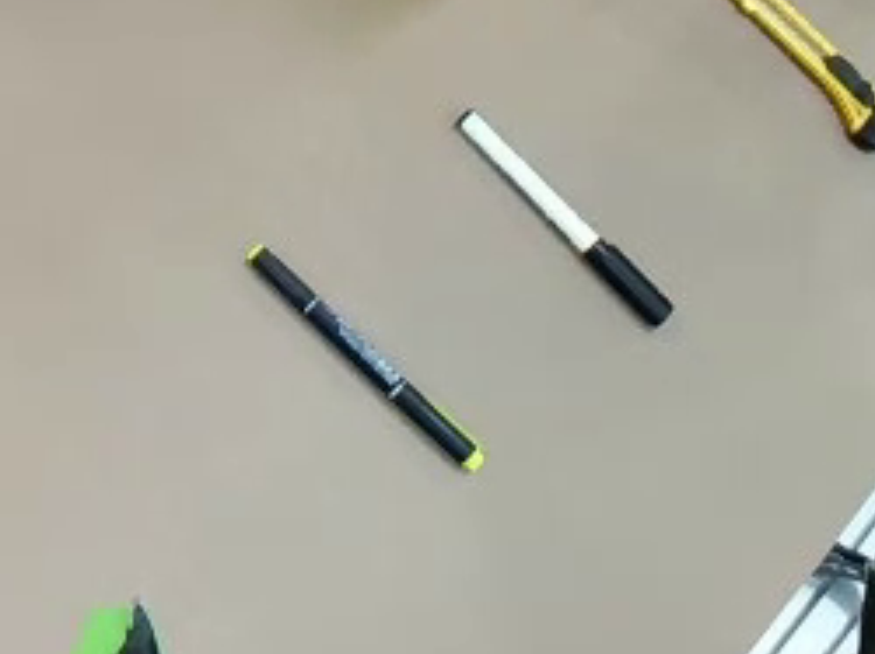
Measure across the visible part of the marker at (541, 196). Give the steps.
Physical size ≈ 13.7 cm
Opposite edges: (461, 116), (664, 319)
Size in pixels = √((664 - 461)² + (319 - 116)²) = 287 px
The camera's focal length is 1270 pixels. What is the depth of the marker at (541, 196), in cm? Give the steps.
Distance = focal length · physical size / size in pixels = 1270 · 13.7 / 287 = 60.6 cm
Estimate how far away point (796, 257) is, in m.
0.642
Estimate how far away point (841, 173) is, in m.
0.675
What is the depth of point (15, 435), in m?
0.485
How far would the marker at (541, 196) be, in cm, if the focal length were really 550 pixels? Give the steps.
Distance = focal length · physical size / size in pixels = 550 · 13.7 / 287 = 26.3 cm
